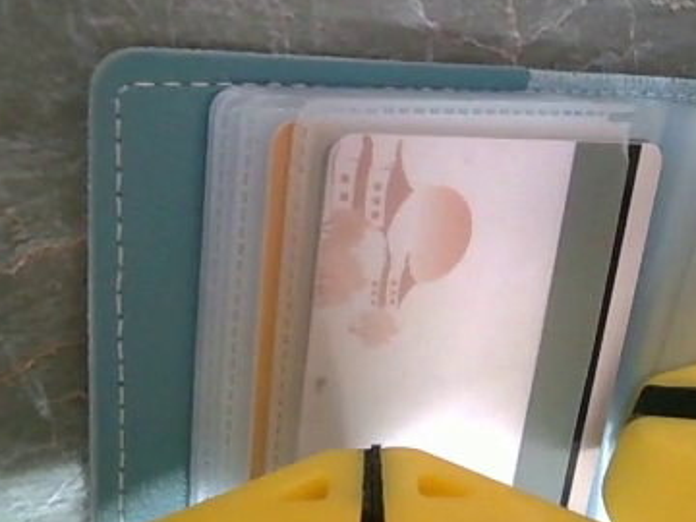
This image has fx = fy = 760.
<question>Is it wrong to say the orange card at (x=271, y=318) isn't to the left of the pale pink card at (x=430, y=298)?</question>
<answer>Yes.</answer>
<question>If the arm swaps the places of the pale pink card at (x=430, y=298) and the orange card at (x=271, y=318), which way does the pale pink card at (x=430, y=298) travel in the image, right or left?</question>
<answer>Left.</answer>
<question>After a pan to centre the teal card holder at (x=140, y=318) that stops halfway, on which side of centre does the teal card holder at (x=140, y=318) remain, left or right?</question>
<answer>Left.</answer>
